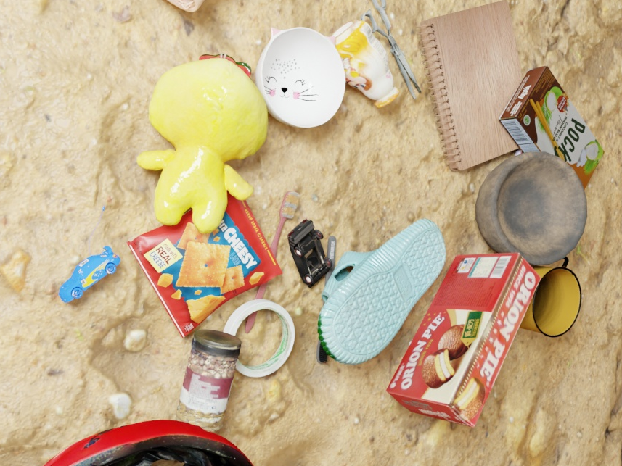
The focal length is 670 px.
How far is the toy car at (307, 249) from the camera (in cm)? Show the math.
Edge pixels: (298, 224), (320, 279)
True size ≈ 7.4 cm
Size in the image = √((320 − 298)² + (279 − 224)²) = 59 px
Distance = focal length × true size / size in the image = 670 × 7.4 / 59 = 84.0 cm
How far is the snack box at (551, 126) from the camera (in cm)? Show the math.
Edge pixels: (518, 86), (586, 185)
True size ≈ 18.0 cm
Size in the image = √((586 − 518)² + (185 − 86)²) = 120 px
Distance = focal length × true size / size in the image = 670 × 18.0 / 120 = 100.5 cm
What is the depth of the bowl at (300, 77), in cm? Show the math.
Edge pixels: (300, 27), (300, 128)
True size ≈ 12.1 cm
Size in the image = 128 − 27 = 101 px
Distance = focal length × true size / size in the image = 670 × 12.1 / 101 = 80.3 cm
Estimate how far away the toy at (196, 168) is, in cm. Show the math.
Edge pixels: (205, 58), (204, 234)
True size ≈ 19.2 cm
Size in the image = √((205 − 204)² + (234 − 58)²) = 176 px
Distance = focal length × true size / size in the image = 670 × 19.2 / 176 = 73.1 cm
